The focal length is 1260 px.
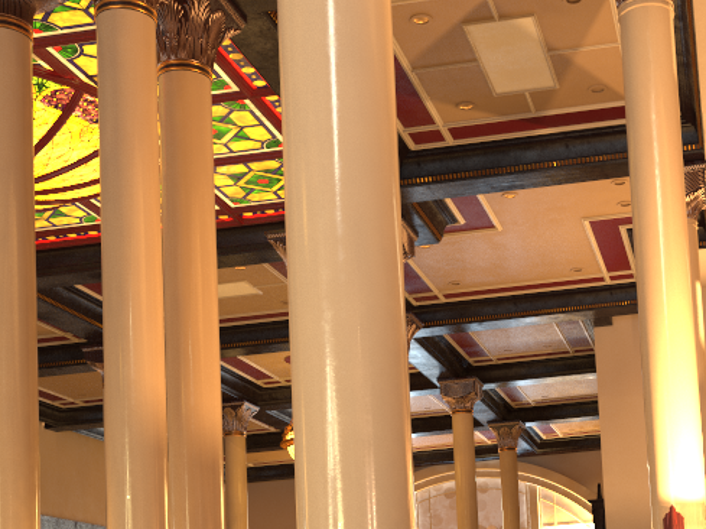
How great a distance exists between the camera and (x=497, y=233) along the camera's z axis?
15.1m

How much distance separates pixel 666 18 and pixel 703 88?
3597mm

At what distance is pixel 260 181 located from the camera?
44.2ft

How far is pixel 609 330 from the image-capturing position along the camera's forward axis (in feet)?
58.9

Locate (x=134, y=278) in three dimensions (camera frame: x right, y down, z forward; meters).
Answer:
(-1.28, 0.11, 8.01)

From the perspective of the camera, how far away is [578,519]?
2811 cm

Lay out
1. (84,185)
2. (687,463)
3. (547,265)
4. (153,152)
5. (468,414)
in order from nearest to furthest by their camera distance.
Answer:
1. (687,463)
2. (153,152)
3. (84,185)
4. (547,265)
5. (468,414)

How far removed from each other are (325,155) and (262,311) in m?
14.0

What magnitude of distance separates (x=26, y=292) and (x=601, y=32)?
5.02m

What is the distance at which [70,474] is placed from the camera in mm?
24029

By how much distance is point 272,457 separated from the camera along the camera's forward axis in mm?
29103

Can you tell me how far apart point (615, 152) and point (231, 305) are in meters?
6.94

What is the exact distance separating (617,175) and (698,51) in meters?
1.81

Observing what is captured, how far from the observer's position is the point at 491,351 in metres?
20.4

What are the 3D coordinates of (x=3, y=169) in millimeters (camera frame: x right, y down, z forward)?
(-2097, -516, 8471)

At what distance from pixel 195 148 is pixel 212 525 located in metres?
2.56

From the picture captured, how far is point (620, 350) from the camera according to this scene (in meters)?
17.8

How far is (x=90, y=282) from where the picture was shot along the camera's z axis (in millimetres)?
15550

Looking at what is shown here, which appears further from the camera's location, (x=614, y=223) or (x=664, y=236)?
(x=614, y=223)

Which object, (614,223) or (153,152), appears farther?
(614,223)

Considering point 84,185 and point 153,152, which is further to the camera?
point 84,185

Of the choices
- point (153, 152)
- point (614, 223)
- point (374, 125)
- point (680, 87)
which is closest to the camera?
point (374, 125)

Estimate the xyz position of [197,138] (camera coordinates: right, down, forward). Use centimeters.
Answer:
(-103, -80, 916)
